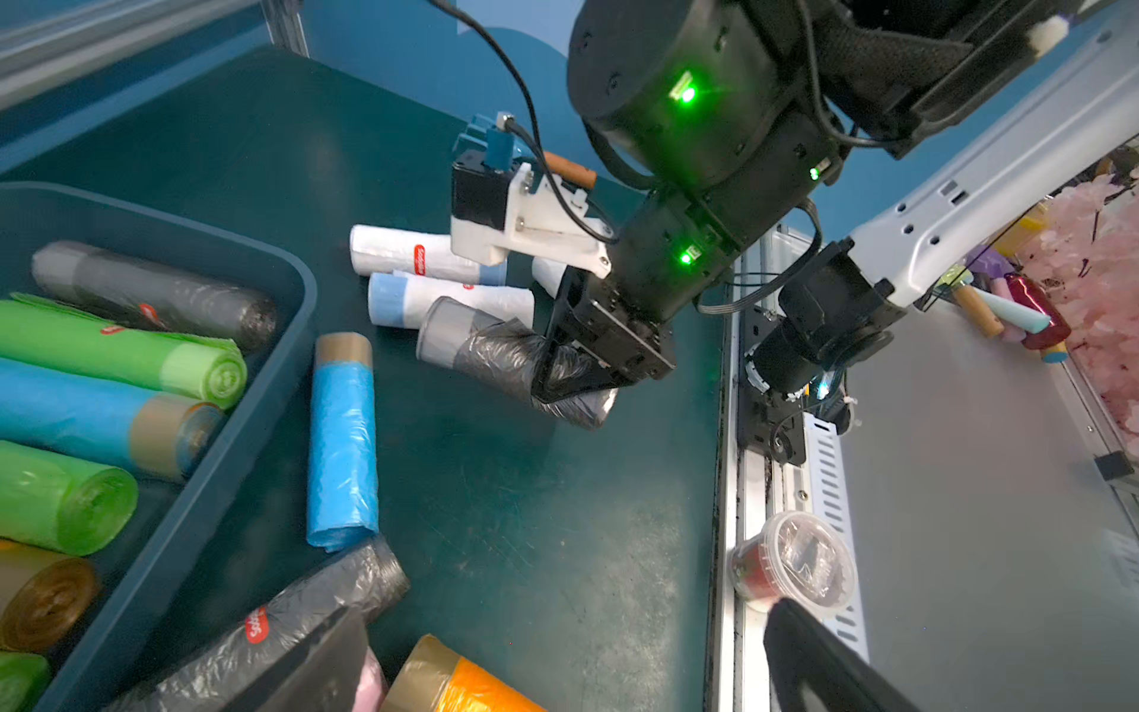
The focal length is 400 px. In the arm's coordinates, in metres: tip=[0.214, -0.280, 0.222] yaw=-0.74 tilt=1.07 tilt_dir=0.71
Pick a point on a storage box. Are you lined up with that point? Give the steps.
Storage box: pixel (185, 235)
Going straight down, the gripper lands at: (497, 649)
Error right in the picture: about -0.251 m
Error up in the picture: about 0.234 m
Picture right, in the arm's axes = (cos(yaw), sin(yaw)) = (cos(-0.74), sin(-0.74)) = (0.738, -0.674)
Picture up, in the arm's axes = (-sin(yaw), cos(yaw)) = (0.674, 0.738)
Move = error right * picture right + error up * picture up = -0.251 * (0.738, -0.674) + 0.234 * (0.674, 0.738) = (-0.028, 0.342) m
Goal = tip + move = (0.214, -0.280) + (-0.028, 0.342) = (0.186, 0.062) m
Distance to move = sqrt((-0.028)^2 + 0.342^2) = 0.343 m
Lined up (within 0.02 m)? 0.343 >= 0.02, so no
